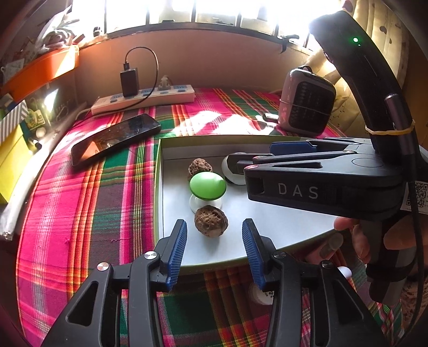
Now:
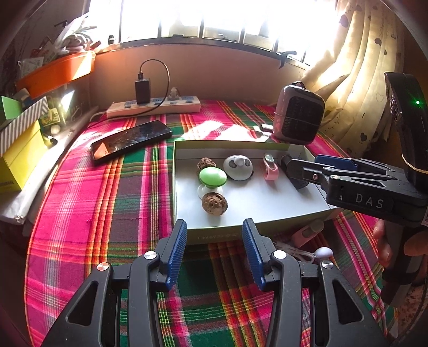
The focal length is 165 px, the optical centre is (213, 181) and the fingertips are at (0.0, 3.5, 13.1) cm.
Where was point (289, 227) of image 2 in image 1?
[304, 245]
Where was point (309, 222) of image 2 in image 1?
[327, 238]
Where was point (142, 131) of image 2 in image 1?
[126, 128]
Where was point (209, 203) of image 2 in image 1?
[204, 223]
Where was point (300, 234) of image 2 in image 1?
[317, 254]
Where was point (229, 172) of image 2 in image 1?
[229, 174]
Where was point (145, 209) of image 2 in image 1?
[126, 227]
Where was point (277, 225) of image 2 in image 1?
[291, 248]
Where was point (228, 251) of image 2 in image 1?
[228, 281]
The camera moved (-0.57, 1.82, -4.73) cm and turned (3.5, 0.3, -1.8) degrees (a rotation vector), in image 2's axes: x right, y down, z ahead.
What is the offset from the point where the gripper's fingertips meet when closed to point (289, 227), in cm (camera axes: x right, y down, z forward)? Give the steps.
Same point in image 1: (304, 245)
Lens distortion: too large to triangulate
Estimated depth ≈ 17.8 cm
Right of the camera ≈ 9.0 cm
Down from the camera ≈ 5.5 cm
From the fingertips = (right, down, depth) − fingertips = (9.0, 5.5, 17.8) − (0.0, 3.5, 13.1) = (9.0, 2.0, 4.7) cm
Between the fingers? no
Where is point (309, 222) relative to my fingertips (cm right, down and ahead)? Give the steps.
Same point in image 1: (327, 238)
Lens distortion: too large to triangulate
Estimated depth ≈ 18.2 cm
Right of the camera ≈ 12.4 cm
Down from the camera ≈ 5.3 cm
From the fingertips = (right, down, depth) − fingertips = (12.4, 5.3, 18.2) − (0.0, 3.5, 13.1) = (12.4, 1.8, 5.1) cm
Between the fingers? no
